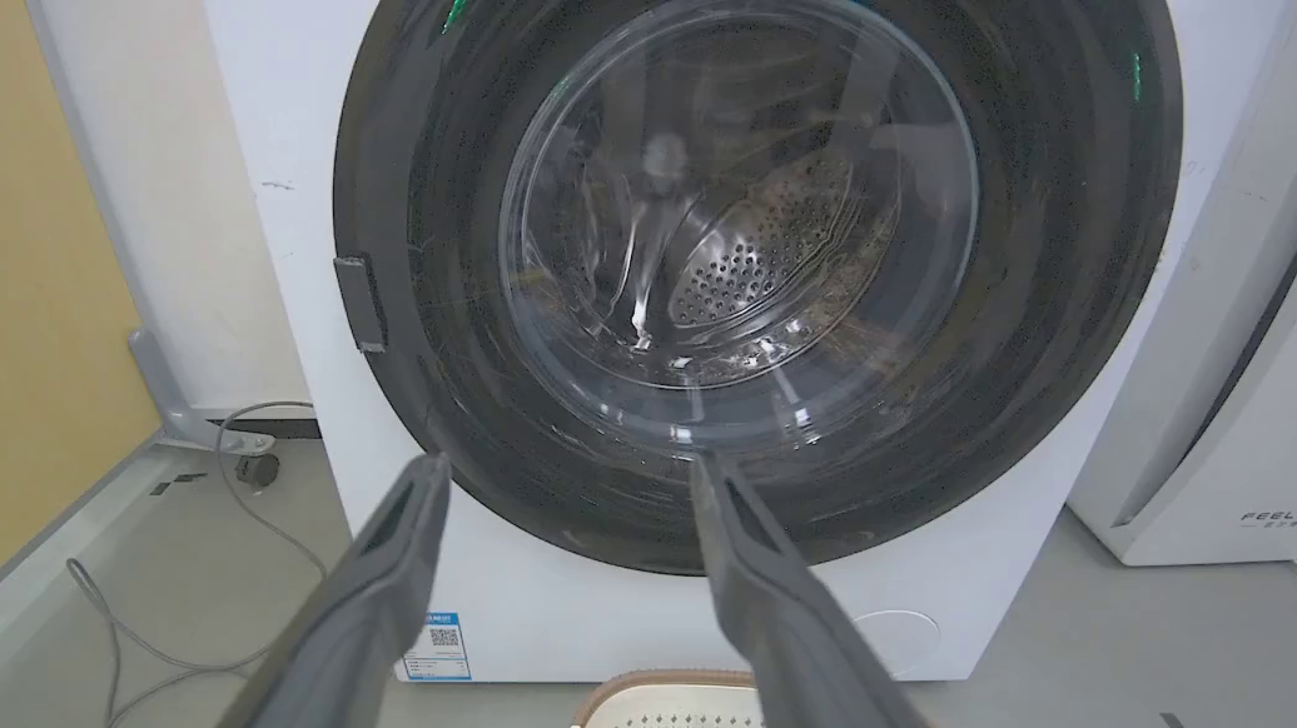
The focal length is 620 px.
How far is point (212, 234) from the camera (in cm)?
92.4
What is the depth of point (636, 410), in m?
0.49
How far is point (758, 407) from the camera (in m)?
0.48
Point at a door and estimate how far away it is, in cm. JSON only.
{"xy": [1039, 313], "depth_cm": 37.1}
